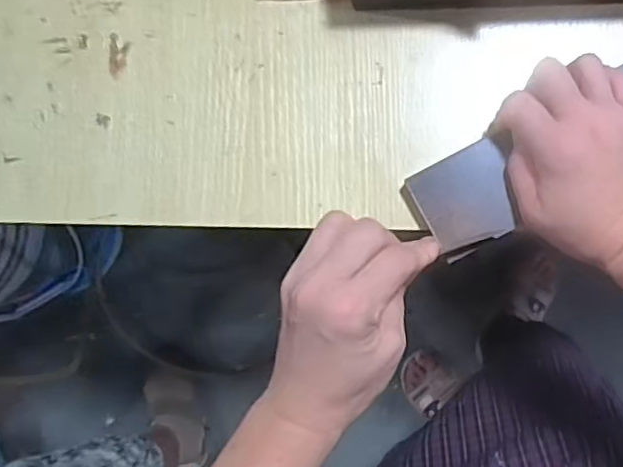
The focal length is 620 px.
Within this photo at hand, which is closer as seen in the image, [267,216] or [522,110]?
[522,110]

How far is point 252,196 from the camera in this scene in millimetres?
423

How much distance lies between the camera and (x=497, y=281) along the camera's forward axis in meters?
1.166

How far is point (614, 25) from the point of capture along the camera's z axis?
378 mm

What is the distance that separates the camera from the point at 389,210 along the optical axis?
1.334 feet

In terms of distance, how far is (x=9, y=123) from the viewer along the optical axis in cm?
45.4

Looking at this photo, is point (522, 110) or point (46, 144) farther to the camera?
point (46, 144)

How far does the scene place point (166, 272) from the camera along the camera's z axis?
1350mm

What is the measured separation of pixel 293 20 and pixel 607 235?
246 millimetres

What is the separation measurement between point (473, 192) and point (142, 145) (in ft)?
0.707

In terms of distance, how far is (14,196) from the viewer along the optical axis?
0.448 meters

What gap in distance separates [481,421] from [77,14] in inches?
19.95

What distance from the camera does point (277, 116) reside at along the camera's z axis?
0.425 m

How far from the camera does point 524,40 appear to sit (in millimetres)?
390

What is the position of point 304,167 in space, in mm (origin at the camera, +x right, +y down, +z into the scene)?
(1, -43, 420)

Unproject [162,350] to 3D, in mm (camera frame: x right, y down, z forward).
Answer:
(-276, 236, 1357)

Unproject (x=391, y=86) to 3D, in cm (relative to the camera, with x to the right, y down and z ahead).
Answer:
(5.7, -9.8, 41.1)

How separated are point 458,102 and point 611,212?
0.127 m

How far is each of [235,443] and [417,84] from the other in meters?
0.246

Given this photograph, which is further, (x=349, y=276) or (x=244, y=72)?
(x=244, y=72)

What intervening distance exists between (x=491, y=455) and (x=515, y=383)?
0.412 feet
